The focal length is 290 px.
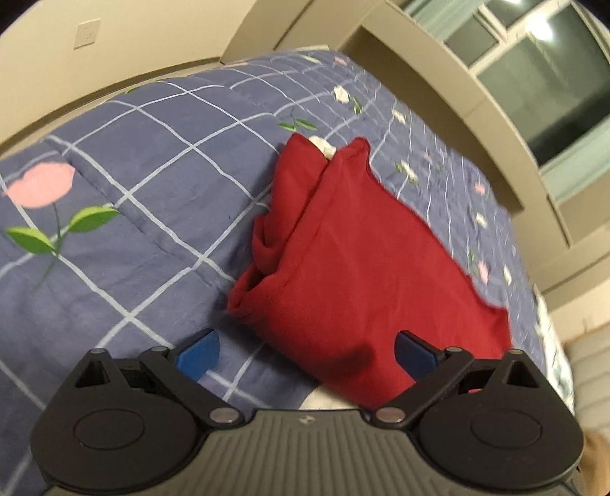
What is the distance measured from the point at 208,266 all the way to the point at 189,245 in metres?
0.017

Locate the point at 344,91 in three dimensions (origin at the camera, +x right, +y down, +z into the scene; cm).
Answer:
(7.3, -33.7, 47.3)

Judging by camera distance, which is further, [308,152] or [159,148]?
[308,152]

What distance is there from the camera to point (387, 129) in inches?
20.47

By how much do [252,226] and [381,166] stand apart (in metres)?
0.275

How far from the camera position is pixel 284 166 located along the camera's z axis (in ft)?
0.643

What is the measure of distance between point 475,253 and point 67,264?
0.621 meters

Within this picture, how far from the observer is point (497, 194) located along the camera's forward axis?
153.2 cm

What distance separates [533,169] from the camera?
1.101 meters

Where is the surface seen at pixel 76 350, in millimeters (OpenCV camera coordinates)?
(-105, 39, 93)

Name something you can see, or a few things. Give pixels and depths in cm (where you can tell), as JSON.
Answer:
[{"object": "red garment", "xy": [366, 267]}, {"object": "blue checked quilt", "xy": [126, 160], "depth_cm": 15.1}]

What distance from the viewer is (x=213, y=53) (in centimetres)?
117.3

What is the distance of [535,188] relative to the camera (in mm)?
1158

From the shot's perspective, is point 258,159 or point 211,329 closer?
point 211,329

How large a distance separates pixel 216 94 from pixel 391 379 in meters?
0.298

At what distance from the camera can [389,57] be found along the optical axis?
4.096ft

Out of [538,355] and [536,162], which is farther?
[536,162]

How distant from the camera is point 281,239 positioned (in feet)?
0.531
